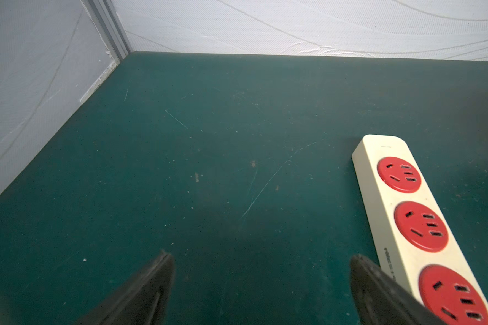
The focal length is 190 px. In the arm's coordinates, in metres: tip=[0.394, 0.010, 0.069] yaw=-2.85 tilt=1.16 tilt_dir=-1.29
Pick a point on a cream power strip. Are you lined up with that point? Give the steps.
Cream power strip: at (383, 200)
Spot straight below the gripper: (260, 284)
Offset right in the picture ≈ 0.102 m
Offset up in the picture ≈ 0.053 m
Picture right, in the arm's axes = (cos(yaw), sin(yaw)) = (cos(-2.85), sin(-2.85)) = (-0.958, -0.287)
Picture up, in the arm's axes = (-sin(yaw), cos(yaw)) = (0.287, -0.958)
Move = offset right * picture right + offset up * picture up = 0.102 * (-0.958, -0.287) + 0.053 * (0.287, -0.958) = (-0.083, -0.080) m
New position = tip + move = (0.394, 0.010) + (-0.083, -0.080) = (0.311, -0.070) m
Distance to move = sqrt((-0.083)^2 + (-0.080)^2) = 0.115 m
Lined up (within 0.02 m)? 0.115 >= 0.02, so no
